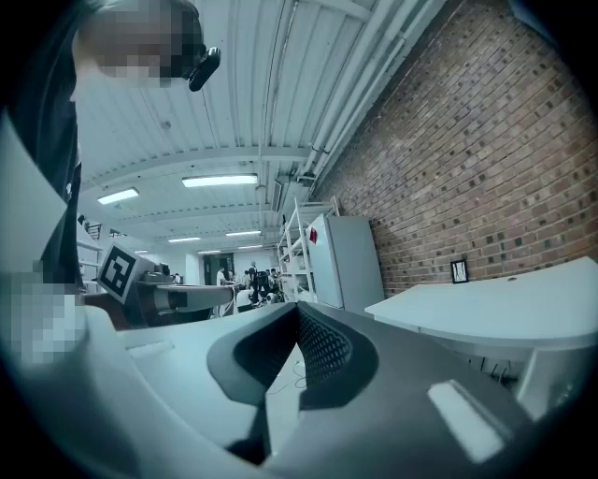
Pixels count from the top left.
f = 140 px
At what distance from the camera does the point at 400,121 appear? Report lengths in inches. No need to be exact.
34 in

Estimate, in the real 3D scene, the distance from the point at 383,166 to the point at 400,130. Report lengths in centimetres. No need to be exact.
38 cm

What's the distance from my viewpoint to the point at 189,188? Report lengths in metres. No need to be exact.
2.41 m

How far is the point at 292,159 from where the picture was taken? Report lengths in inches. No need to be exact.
80 in

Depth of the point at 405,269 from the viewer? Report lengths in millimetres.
1061 mm

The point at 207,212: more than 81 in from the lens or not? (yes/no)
yes

